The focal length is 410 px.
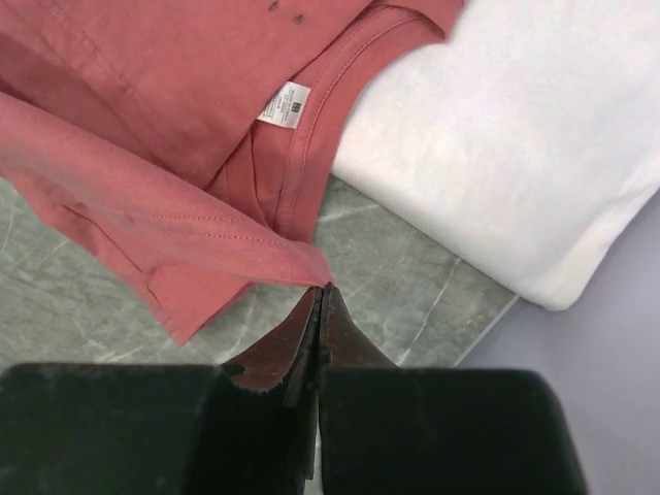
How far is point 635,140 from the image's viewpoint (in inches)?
10.63

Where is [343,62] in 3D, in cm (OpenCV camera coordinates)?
(0.3, -10.3, 22.8)

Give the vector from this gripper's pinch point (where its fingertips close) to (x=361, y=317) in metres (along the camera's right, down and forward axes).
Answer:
(0.023, 0.037, 0.166)

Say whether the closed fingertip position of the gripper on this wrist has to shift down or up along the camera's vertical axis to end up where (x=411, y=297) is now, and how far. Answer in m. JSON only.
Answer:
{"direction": "down", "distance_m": 0.022}

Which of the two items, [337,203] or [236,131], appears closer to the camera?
[236,131]

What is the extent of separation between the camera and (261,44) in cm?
22.7

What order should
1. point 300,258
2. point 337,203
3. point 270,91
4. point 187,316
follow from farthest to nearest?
1. point 337,203
2. point 187,316
3. point 270,91
4. point 300,258

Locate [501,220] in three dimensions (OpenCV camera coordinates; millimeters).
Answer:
(112, -17, 276)

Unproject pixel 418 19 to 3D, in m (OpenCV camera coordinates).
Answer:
(0.046, -0.130, 0.231)

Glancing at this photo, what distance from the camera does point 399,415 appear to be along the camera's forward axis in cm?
3.1

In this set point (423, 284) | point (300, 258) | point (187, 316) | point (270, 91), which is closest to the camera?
point (300, 258)

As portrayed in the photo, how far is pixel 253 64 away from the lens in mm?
229

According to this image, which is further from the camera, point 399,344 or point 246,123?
point 399,344

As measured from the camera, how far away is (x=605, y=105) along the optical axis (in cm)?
26.3

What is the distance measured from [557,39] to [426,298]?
19.5cm

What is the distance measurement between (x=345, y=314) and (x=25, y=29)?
0.871 feet

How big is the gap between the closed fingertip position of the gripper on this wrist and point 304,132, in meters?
0.127

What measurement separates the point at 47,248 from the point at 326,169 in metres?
0.201

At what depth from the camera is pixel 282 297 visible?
0.999ft

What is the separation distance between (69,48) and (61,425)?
28.6 centimetres

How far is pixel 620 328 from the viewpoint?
27.1 centimetres

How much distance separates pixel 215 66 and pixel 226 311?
0.555ft

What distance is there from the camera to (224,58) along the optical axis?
232 millimetres

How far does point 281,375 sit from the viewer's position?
0.230ft

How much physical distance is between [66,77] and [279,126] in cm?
13.7

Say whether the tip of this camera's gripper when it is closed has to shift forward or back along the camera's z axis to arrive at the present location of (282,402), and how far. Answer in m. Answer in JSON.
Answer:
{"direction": "back", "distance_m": 0.101}

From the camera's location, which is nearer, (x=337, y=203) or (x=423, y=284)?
(x=337, y=203)
